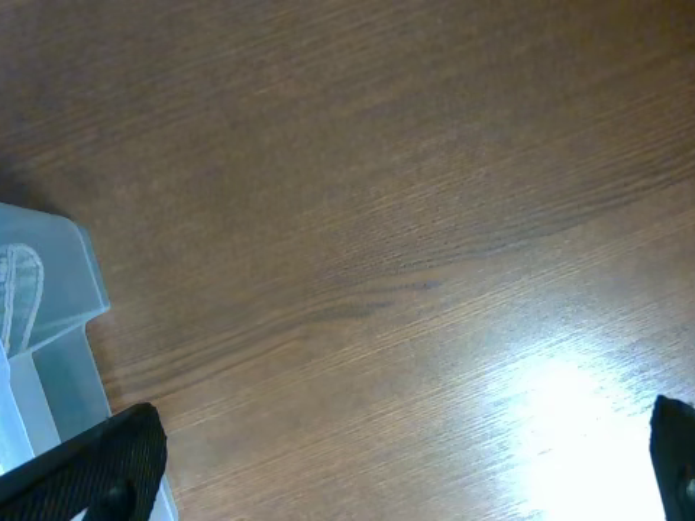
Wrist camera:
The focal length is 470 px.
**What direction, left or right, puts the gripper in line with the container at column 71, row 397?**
left

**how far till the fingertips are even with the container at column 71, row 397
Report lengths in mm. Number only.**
162

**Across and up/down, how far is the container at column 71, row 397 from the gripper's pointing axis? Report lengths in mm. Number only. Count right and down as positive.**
[-204, 134]

